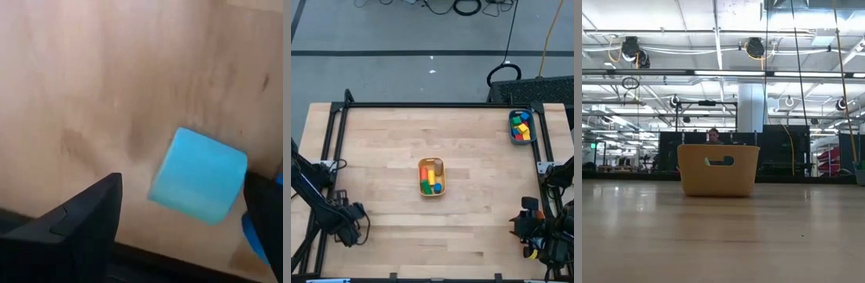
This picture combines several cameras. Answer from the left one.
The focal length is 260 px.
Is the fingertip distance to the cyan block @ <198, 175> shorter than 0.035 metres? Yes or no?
yes
